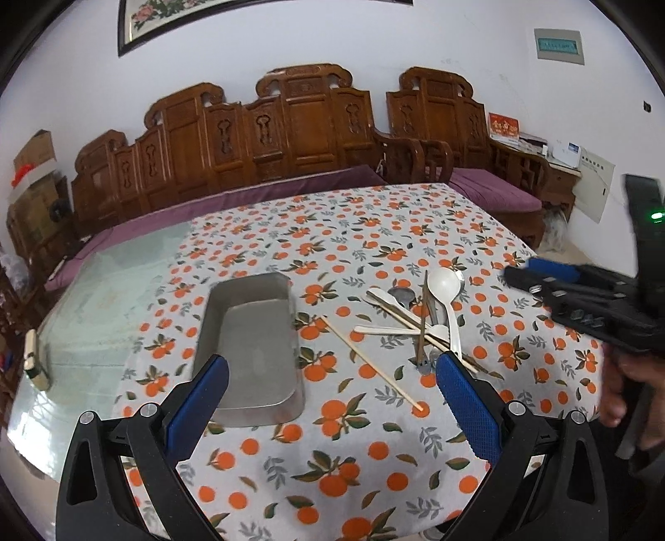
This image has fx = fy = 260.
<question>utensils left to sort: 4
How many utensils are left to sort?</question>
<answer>4 utensils</answer>
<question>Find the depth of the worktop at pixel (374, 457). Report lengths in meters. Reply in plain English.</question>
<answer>Depth: 0.215m.</answer>
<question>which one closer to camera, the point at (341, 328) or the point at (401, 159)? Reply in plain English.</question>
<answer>The point at (341, 328) is the nearer one.</answer>
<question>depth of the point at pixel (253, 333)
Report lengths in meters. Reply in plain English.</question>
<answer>It's about 0.354m away.</answer>
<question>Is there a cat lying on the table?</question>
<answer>No, there is no cat on the table.</answer>
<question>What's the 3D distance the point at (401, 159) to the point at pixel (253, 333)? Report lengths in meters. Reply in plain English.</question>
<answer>Close to 0.920m.</answer>
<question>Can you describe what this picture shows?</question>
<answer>A gripper reaches over a table with a patterned cloth that holds a grey tray and a group of utensils, with carved wooden seating against the wall behind.</answer>
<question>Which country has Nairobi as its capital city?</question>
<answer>Nairobi is the capital of Kenya.</answer>
